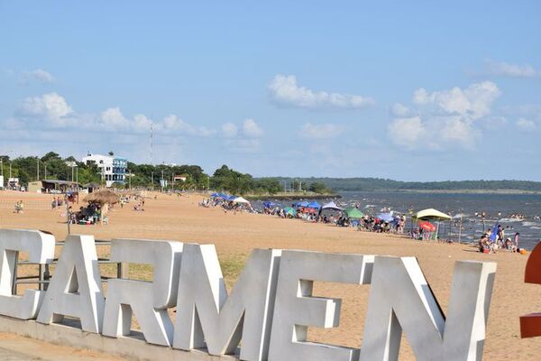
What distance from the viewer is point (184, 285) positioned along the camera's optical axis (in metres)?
9.53

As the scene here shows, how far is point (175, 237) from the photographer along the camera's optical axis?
3909 centimetres

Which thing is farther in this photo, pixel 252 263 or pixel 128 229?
pixel 128 229

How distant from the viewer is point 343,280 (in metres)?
8.23

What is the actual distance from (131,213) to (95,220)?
19888 millimetres

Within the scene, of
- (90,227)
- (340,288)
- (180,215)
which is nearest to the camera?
(340,288)

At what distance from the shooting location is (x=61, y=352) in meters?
10.4

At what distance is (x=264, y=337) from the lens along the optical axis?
8.84 metres

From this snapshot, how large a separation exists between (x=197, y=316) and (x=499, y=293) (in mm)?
12977

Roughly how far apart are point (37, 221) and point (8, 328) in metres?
36.7

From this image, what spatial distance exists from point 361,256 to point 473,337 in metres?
1.35

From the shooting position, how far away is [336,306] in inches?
322

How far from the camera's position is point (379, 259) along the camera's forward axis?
8047 mm

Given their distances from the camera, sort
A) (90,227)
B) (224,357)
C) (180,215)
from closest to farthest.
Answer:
(224,357), (90,227), (180,215)

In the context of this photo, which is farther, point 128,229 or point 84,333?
point 128,229

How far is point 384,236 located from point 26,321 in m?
41.1

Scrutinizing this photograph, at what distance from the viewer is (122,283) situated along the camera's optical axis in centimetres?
1013

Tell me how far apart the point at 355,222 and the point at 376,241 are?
794 inches

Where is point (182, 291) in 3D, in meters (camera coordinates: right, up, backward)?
(-0.96, -1.21, -9.54)

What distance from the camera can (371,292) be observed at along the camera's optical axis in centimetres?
805

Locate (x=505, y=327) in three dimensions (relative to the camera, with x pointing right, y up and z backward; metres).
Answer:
(4.16, -2.60, -15.51)

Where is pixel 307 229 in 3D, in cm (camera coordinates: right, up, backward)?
(235, -316, -5631)

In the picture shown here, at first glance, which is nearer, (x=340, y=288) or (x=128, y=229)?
(x=340, y=288)
